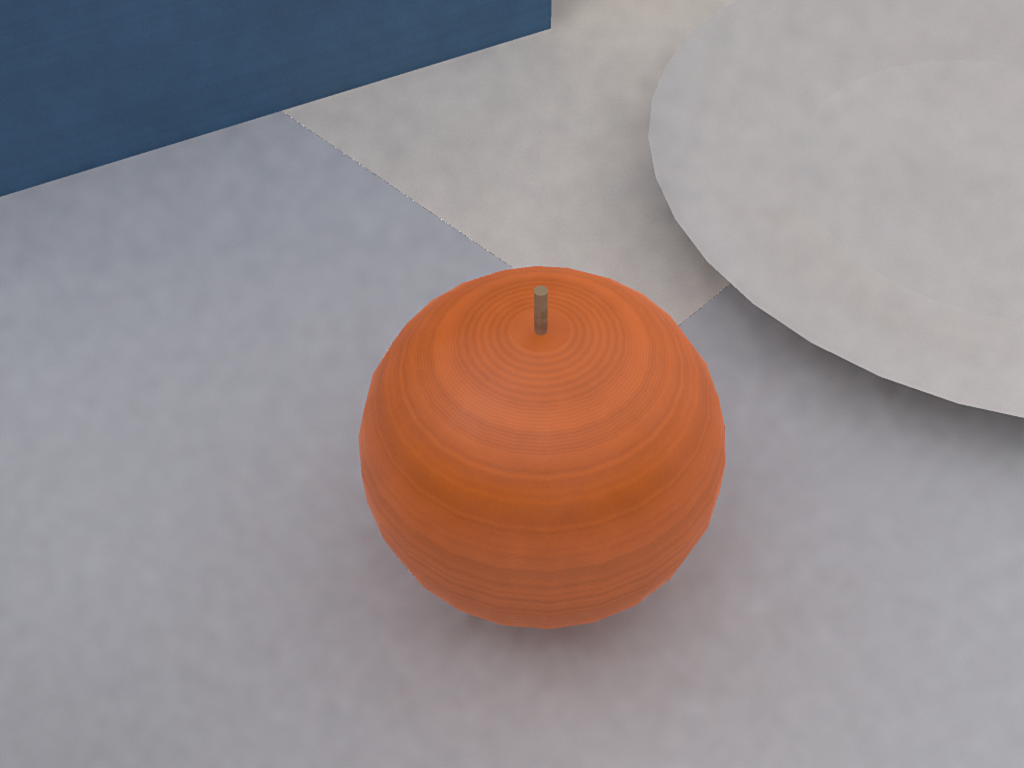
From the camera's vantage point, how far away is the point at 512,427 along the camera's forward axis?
199mm

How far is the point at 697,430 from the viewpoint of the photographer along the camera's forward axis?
0.211 metres

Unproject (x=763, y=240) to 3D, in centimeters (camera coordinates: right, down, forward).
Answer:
(6.7, -3.8, 30.5)

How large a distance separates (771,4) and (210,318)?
0.685ft

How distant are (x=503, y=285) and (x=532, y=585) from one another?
57mm

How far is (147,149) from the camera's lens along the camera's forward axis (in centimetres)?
35.5

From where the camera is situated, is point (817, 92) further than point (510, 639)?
Yes

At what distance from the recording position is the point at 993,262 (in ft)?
1.015

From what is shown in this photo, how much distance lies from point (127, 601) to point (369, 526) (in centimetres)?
5.5

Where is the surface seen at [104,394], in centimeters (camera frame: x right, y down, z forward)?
(-10.4, 0.3, 29.1)

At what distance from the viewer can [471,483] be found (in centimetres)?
20.1

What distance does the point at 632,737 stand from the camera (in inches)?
9.01

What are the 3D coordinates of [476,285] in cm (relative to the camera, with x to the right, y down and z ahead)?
(-0.7, -1.9, 22.4)

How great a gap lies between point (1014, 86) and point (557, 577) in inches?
9.94

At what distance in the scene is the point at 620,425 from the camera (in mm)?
201

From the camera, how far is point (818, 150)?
34.2 cm

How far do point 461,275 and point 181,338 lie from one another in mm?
77

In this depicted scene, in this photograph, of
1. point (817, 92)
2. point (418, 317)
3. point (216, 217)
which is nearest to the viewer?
point (418, 317)

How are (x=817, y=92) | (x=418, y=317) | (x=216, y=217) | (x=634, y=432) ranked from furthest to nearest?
1. (x=817, y=92)
2. (x=216, y=217)
3. (x=418, y=317)
4. (x=634, y=432)

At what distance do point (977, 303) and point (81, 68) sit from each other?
25.7 centimetres

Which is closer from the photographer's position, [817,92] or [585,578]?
[585,578]

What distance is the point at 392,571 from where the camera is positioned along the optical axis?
25.5cm
